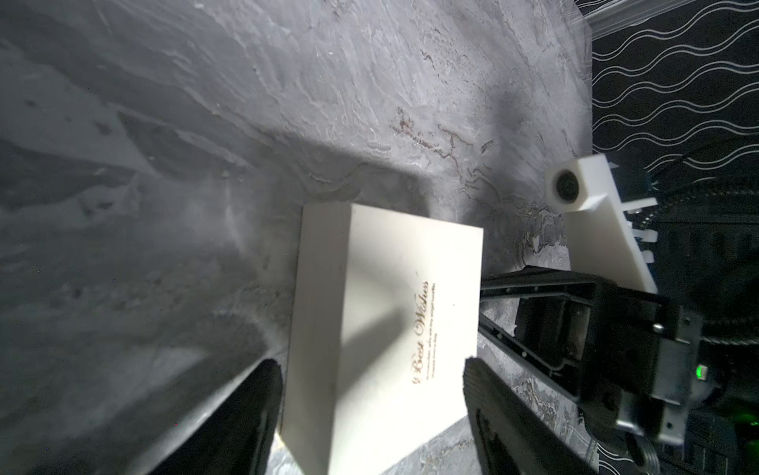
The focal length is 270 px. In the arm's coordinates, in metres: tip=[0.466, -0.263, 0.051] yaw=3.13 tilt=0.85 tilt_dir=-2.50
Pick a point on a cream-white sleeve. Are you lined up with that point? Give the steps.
Cream-white sleeve: pixel (389, 308)
Going straight down, the gripper lands at: (370, 373)
Gap right in the image ≈ 0.010 m
Gap up in the image ≈ 0.020 m
Image right, in the arm's axes = (cos(yaw), sin(yaw)) = (cos(3.13), sin(3.13)) = (-1.000, 0.012)
Image up, in the arm's axes = (-sin(yaw), cos(yaw)) = (-0.012, -1.000)
Move = gap right × image right + gap up × image up = 0.010 × (-1.000, 0.012) + 0.020 × (-0.012, -1.000) = (-0.010, -0.020) m
New position = tip + move = (0.466, -0.263) + (-0.010, -0.020) = (0.456, -0.283) m
Length of the move = √((-0.010)² + (-0.020)²) = 0.022 m
Lined up (within 0.02 m)? 0.022 ≥ 0.02, so no
